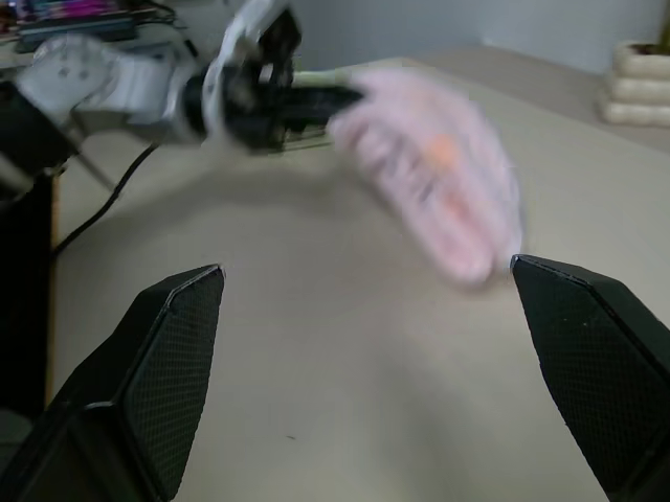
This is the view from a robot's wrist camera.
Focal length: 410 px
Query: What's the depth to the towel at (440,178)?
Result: That's 11 inches.
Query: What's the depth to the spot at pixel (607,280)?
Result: That's 3 inches.
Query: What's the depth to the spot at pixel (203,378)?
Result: That's 3 inches.
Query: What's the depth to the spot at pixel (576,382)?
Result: That's 3 inches.
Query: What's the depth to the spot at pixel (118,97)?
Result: That's 12 inches.
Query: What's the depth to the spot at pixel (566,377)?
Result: That's 3 inches.
